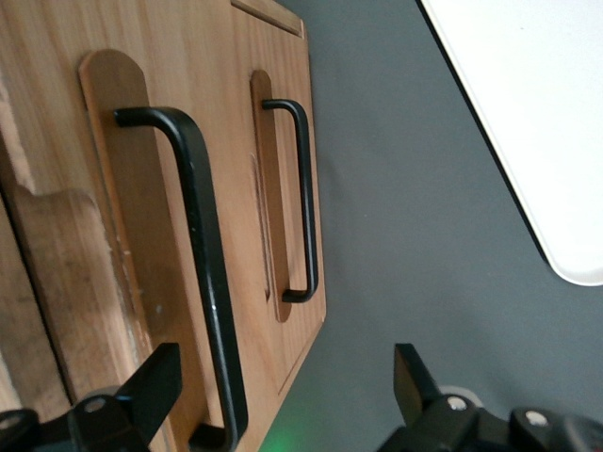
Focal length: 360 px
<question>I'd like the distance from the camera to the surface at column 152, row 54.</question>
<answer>Roughly 16.2 centimeters.</answer>
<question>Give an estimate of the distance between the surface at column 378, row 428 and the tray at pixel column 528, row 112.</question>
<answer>Roughly 43.7 centimeters.</answer>
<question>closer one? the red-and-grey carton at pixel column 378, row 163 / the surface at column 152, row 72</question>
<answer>No red-and-grey carton visible.</answer>
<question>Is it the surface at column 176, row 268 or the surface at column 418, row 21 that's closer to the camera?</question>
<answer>The surface at column 176, row 268.</answer>
